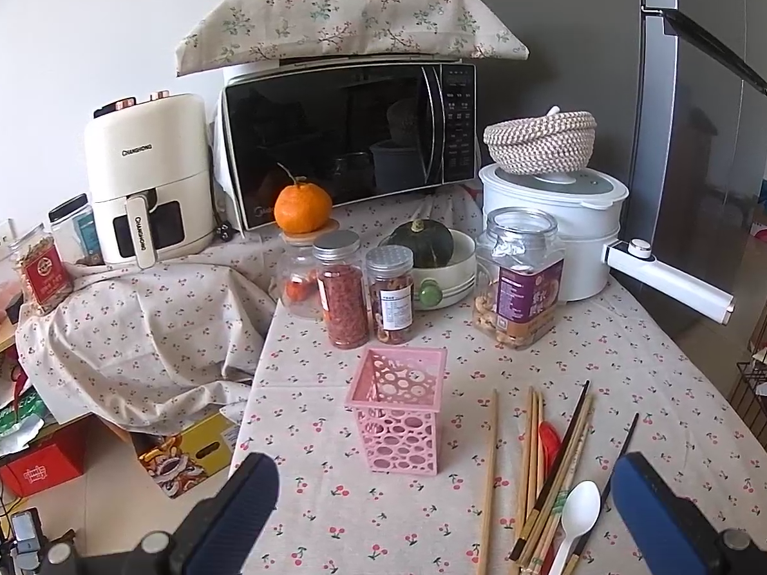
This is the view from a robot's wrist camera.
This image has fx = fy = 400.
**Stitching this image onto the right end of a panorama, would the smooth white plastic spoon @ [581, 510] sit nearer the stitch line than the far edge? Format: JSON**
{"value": "no"}

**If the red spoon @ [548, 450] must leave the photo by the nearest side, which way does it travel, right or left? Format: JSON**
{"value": "right"}

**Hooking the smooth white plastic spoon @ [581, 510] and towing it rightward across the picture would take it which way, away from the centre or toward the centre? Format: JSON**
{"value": "away from the centre"}

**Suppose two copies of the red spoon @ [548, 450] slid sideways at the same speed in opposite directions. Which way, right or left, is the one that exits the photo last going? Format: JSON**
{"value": "left"}

